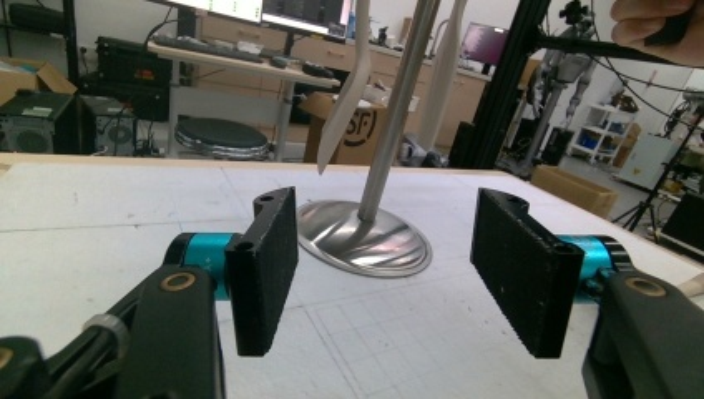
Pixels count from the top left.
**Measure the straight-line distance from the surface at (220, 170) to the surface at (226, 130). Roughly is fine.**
The distance is about 1.0 meters.

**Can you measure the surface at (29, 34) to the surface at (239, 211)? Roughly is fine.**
My estimate is 2.9 meters.

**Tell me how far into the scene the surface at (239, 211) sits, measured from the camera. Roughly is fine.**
Approximately 0.4 meters.

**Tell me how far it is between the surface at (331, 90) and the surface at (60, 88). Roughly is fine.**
Somewhere around 1.6 meters.

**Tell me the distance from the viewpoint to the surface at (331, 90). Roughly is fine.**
2.1 meters or so.

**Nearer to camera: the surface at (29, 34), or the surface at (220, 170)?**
The surface at (220, 170) is closest.

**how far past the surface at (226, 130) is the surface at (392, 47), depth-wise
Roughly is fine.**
1.6 meters farther.

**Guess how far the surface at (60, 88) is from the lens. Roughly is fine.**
Maybe 2.1 meters.

